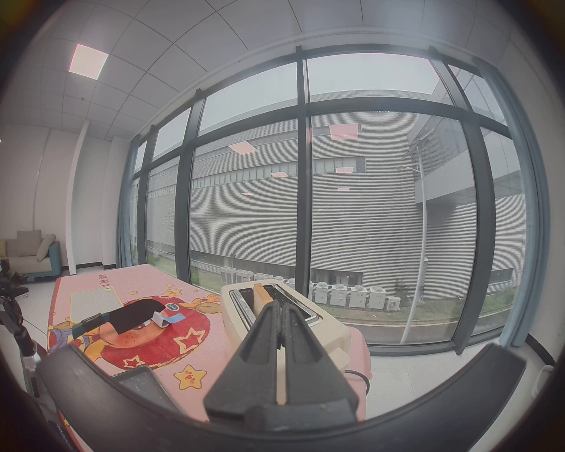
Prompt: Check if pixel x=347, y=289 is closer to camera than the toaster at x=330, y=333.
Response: No

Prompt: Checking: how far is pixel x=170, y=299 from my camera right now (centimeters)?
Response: Pixel x=170, y=299 sits about 45.0 cm away.

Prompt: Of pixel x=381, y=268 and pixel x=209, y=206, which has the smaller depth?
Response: Pixel x=381, y=268, by the look of it.

